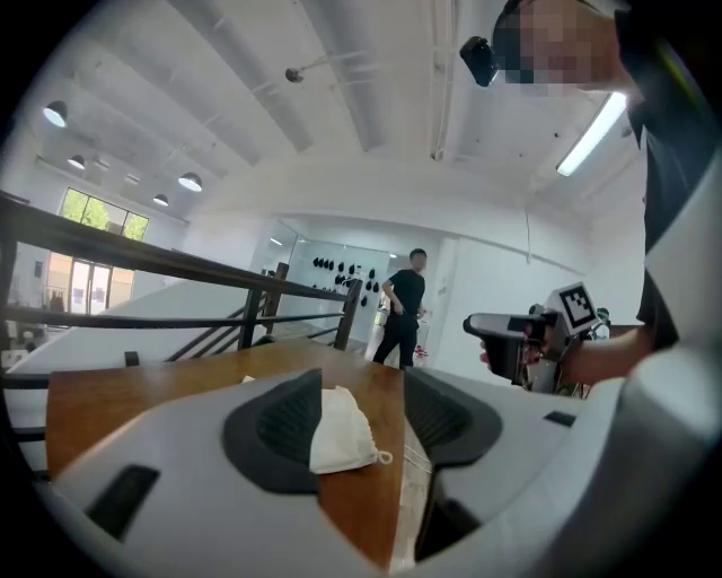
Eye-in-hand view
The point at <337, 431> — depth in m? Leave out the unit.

0.28

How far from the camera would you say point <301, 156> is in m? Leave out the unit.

3.18

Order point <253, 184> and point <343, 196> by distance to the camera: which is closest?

point <343, 196>

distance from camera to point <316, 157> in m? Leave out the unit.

3.06

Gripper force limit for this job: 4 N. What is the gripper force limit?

4 N

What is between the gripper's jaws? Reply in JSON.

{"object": "white cloth-like item", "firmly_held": "unclear"}

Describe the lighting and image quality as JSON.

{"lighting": "bright indoor", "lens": "fisheye with dark corners", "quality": "slightly soft"}

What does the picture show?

A wide-angle gripper view of a white cloth-like item on a brown wooden surface, in a bright white room with a railing and two people.

